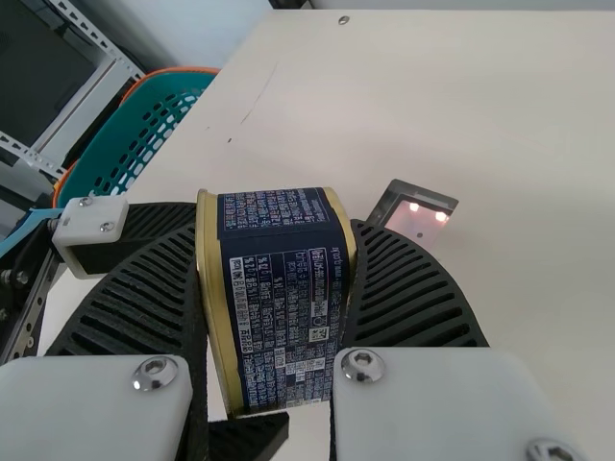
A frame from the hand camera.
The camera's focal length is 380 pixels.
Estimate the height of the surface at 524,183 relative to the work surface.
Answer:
Its height is 0 mm.
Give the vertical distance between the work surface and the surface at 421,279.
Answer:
It's 180 mm up.
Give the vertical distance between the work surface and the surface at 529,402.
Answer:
Its height is 200 mm.
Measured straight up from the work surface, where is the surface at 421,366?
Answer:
It's 204 mm up.
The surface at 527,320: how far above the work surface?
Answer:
It's 0 mm up.
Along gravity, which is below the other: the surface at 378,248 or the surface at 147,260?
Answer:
The surface at 378,248 is lower.
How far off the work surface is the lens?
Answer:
It's 271 mm up.
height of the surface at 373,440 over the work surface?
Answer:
Its height is 215 mm.
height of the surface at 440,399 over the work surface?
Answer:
Its height is 206 mm.
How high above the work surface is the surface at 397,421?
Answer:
Its height is 212 mm.
